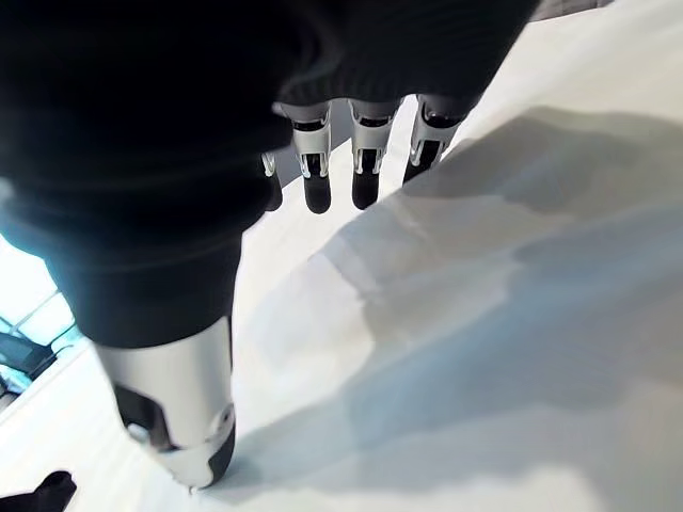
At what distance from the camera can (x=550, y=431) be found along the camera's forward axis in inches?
3.32

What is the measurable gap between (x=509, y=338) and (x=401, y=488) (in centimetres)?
5.5

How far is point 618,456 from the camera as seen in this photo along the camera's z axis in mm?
74

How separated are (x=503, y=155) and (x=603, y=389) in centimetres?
12.1

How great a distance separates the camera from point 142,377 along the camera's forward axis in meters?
0.08

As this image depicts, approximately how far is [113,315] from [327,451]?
8.4cm

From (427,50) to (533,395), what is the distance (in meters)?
0.09

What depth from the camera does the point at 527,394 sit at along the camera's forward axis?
9.3cm

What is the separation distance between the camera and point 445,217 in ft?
0.53

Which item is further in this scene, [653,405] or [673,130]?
[673,130]

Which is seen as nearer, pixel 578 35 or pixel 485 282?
pixel 485 282

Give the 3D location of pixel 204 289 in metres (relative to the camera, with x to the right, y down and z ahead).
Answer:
(-0.025, 0.004, 0.069)

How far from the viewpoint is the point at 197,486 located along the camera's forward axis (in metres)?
0.11

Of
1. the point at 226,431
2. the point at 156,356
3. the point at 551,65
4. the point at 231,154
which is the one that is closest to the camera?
the point at 231,154

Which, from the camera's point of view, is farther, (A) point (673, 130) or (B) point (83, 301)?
(A) point (673, 130)

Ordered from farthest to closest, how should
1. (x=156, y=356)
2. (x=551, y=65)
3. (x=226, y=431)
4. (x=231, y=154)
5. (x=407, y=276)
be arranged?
(x=551, y=65) > (x=407, y=276) > (x=226, y=431) > (x=156, y=356) > (x=231, y=154)

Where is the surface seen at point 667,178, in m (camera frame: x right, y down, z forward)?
(0.119, -0.033, 0.116)

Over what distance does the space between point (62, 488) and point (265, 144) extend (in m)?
0.20

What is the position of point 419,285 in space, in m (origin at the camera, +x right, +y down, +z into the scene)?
(0.040, 0.006, 0.143)

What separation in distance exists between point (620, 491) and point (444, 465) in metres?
0.04

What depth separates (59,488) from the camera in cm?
16.0

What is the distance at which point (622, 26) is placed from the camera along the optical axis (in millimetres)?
201

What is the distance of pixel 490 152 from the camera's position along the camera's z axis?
0.17 meters
